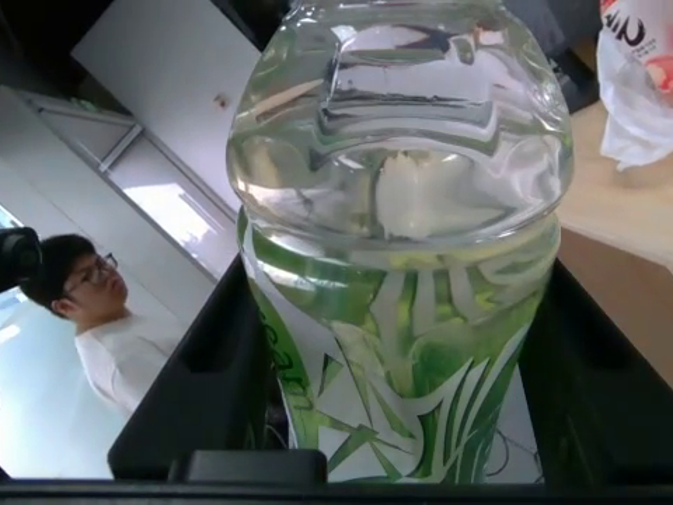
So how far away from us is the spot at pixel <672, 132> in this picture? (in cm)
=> around 48.9cm
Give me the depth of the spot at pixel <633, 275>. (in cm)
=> around 121.9cm
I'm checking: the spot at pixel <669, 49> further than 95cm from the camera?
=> no
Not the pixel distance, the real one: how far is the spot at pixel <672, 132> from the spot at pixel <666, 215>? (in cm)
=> around 10.9cm
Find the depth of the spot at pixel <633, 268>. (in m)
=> around 1.191m
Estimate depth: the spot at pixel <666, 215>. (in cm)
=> around 44.8cm
